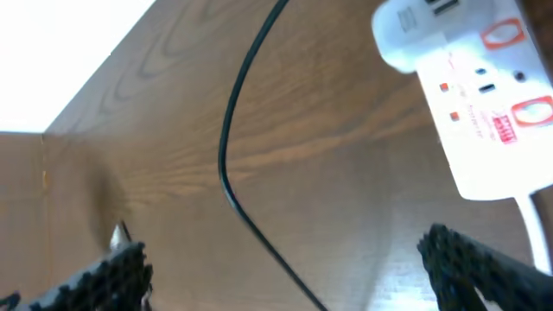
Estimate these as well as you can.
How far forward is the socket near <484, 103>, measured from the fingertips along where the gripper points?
Close to 11.2 cm.

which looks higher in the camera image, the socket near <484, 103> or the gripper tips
The socket near <484, 103> is higher in the camera image.

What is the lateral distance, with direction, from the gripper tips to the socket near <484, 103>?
Probably 13.9 cm to the right.

